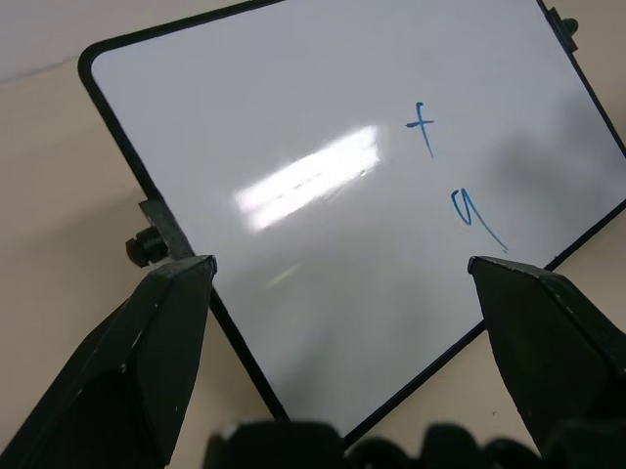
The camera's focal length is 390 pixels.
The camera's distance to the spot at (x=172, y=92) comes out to 6 in.
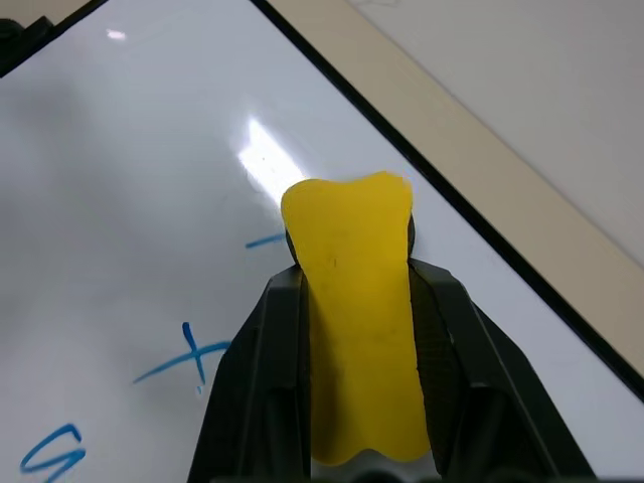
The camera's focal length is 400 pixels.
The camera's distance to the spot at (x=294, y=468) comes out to 3 in.
